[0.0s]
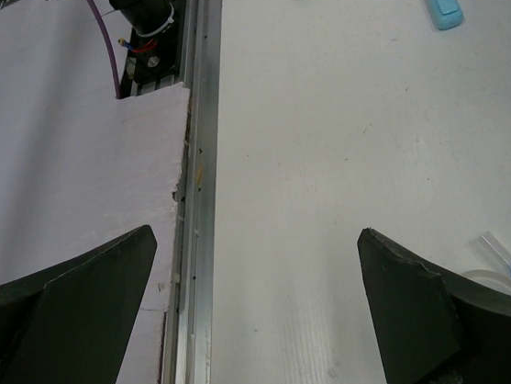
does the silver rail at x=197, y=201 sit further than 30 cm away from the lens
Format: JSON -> {"estimate": true}
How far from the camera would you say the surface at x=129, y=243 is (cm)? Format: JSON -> {"estimate_cm": 12.8}
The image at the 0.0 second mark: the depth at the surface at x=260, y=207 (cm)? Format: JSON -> {"estimate_cm": 34.0}
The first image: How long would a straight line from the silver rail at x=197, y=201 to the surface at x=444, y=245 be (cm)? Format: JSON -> {"estimate_cm": 23.8}
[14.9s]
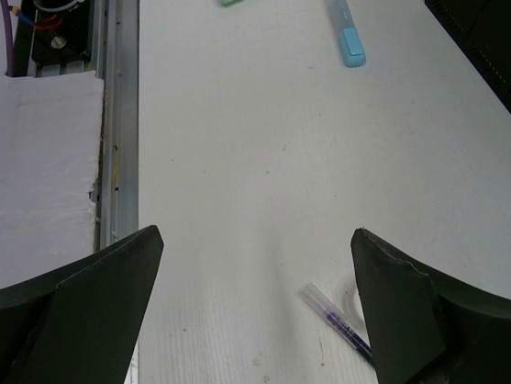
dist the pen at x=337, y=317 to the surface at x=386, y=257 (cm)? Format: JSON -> {"estimate_cm": 21.6}
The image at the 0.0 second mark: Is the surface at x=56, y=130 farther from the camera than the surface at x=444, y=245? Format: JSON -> {"estimate": true}
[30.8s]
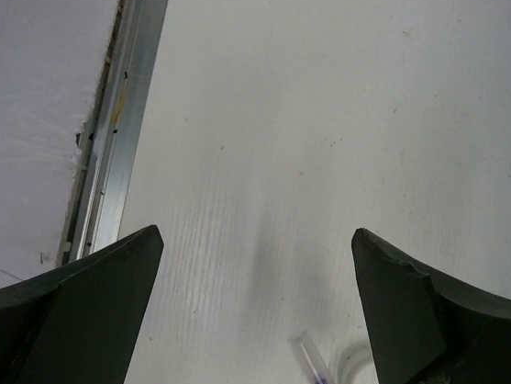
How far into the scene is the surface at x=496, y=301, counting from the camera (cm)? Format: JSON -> {"estimate_cm": 7.5}
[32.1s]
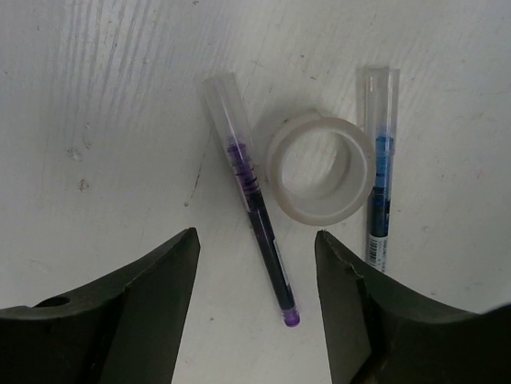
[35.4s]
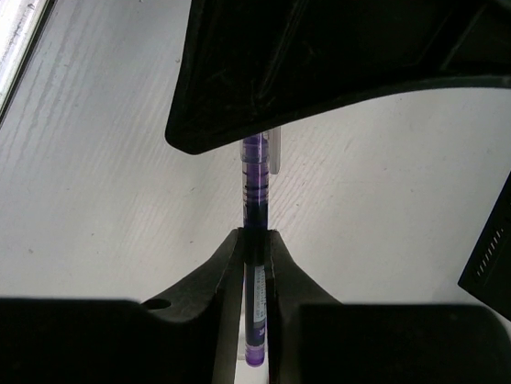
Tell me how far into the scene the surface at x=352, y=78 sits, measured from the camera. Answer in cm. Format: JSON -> {"estimate_cm": 9.7}
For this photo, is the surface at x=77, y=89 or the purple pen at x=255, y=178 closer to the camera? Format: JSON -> {"estimate": "purple pen at x=255, y=178"}
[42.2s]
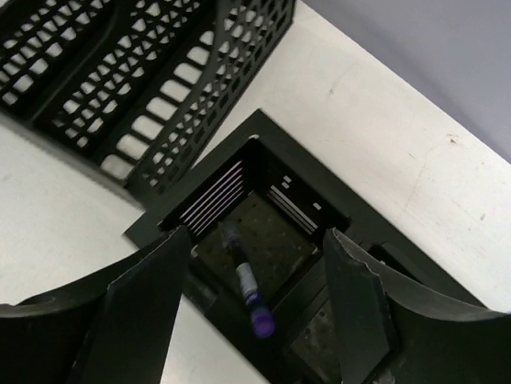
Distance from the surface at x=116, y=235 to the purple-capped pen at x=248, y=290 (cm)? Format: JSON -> {"estimate_cm": 17.7}
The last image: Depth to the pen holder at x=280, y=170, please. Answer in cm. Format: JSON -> {"estimate_cm": 22.1}
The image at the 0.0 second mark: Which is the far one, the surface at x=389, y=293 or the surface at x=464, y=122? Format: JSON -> {"estimate": "surface at x=464, y=122"}
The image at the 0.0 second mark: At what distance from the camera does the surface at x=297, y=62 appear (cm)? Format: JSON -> {"estimate_cm": 40.2}
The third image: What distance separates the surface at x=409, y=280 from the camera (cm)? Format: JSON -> {"estimate_cm": 9.1}
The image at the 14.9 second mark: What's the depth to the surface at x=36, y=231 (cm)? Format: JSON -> {"estimate_cm": 36.0}
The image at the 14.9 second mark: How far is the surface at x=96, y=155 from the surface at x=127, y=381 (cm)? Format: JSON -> {"estimate_cm": 22.8}
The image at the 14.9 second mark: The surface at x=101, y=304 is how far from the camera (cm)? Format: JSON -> {"estimate_cm": 10.1}
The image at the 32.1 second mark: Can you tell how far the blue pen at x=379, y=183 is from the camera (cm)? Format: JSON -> {"estimate_cm": 17.9}
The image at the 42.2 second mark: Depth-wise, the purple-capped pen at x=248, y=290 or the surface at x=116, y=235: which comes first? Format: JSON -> {"estimate": "purple-capped pen at x=248, y=290"}
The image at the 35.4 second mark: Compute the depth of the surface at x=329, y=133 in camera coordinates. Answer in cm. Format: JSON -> {"estimate_cm": 27.3}
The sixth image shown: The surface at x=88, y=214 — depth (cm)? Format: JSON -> {"estimate_cm": 32.7}
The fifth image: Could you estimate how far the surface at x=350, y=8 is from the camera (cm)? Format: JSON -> {"estimate_cm": 8.8}
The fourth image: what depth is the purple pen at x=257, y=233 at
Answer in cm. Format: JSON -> {"estimate_cm": 18.4}
